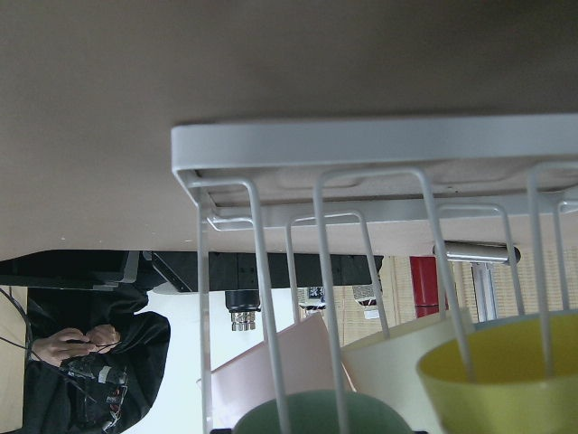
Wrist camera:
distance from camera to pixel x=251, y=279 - 21 in
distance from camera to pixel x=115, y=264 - 18 in
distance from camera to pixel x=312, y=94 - 5 in
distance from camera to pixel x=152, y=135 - 6 in
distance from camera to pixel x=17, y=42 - 4 in
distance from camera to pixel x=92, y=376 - 44 in
